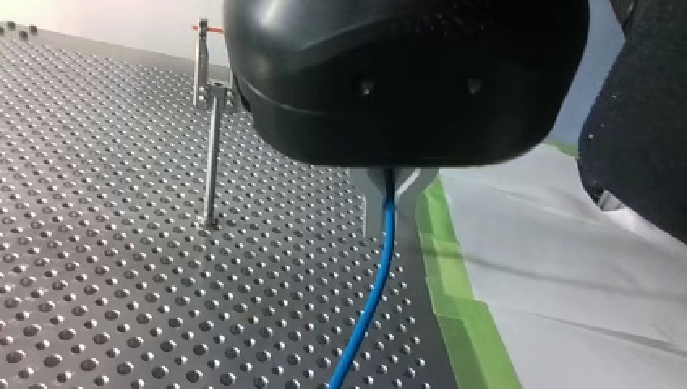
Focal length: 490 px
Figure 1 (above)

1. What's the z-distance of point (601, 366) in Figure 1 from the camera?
The depth is 39.5 cm.
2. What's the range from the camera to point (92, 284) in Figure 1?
I'd say 34.1 cm.
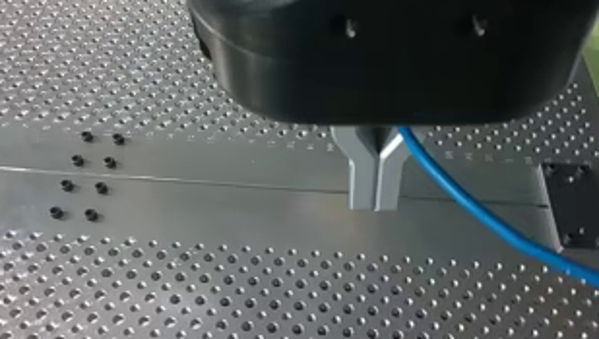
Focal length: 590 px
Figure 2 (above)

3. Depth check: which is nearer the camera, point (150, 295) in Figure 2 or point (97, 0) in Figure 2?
Point (150, 295) in Figure 2.
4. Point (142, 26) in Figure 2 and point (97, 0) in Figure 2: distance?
Looks like 7.5 cm.
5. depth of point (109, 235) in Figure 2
Somewhere near 51.7 cm.
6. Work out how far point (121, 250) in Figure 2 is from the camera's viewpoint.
50.8 cm or so.
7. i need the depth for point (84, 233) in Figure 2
I'd estimate 51.8 cm.
